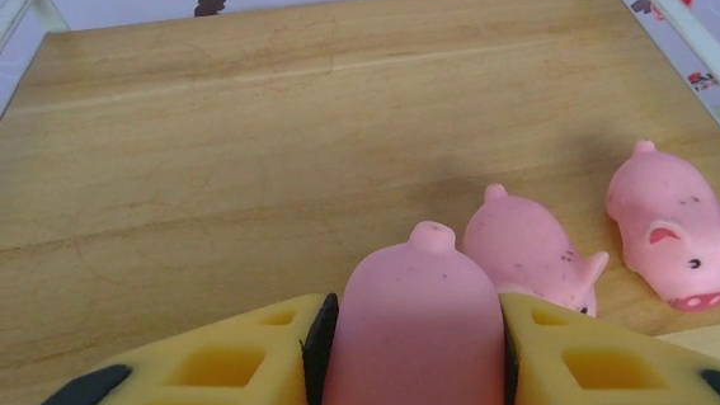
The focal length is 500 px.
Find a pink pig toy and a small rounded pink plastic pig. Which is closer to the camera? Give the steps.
Pink pig toy: pixel (681, 238), depth ≈ 13.6 cm
Small rounded pink plastic pig: pixel (415, 368), depth ≈ 7.3 cm
Depths: 7.3 < 13.6
Closer to the camera: small rounded pink plastic pig
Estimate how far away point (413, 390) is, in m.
0.072
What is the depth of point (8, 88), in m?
0.214
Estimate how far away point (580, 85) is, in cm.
21.4
